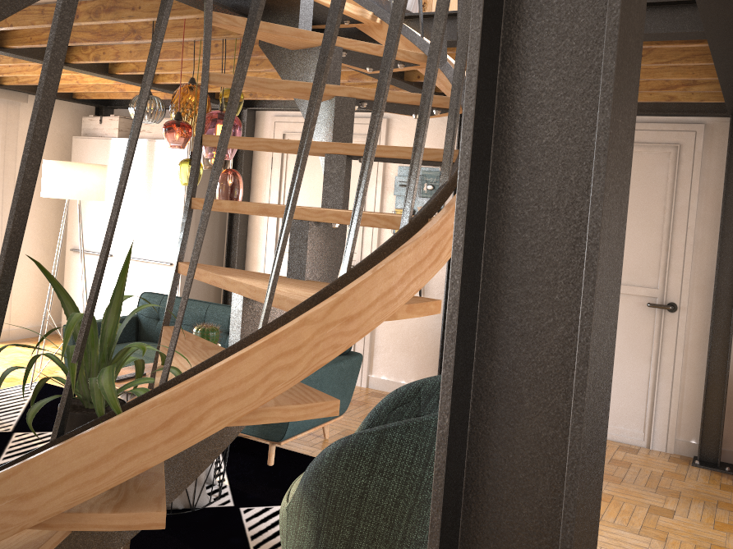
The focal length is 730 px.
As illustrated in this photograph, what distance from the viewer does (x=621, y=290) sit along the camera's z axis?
17.2 ft

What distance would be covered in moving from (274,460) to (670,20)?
3147 mm

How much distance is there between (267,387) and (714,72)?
3165 mm

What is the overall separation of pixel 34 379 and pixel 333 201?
4.27 meters

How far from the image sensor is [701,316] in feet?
16.4

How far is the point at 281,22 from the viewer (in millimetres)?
3037

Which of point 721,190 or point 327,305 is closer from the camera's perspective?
point 327,305

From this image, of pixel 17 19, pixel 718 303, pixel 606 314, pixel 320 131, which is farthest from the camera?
pixel 718 303

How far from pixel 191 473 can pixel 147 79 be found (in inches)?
45.0

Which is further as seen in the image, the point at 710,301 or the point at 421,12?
the point at 710,301

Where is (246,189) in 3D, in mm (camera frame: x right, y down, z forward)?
(-1111, -795, 6746)

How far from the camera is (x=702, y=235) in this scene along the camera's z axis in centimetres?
498

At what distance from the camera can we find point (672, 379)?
5.11m

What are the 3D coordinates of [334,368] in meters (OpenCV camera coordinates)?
(-0.19, 0.57, 4.52)

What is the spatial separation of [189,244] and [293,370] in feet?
16.7

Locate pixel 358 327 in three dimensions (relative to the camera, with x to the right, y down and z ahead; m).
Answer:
(-0.02, 0.13, 1.79)

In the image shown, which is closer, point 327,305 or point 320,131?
point 327,305

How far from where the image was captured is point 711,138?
193 inches

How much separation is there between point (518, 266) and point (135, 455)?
1.16 metres

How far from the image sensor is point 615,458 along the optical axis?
4.96 meters

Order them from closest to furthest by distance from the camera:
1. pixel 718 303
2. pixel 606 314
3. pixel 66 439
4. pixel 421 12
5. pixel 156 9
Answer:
pixel 606 314 → pixel 66 439 → pixel 421 12 → pixel 156 9 → pixel 718 303

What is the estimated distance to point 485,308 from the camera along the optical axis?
0.74 metres

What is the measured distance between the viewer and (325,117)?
2.82 metres
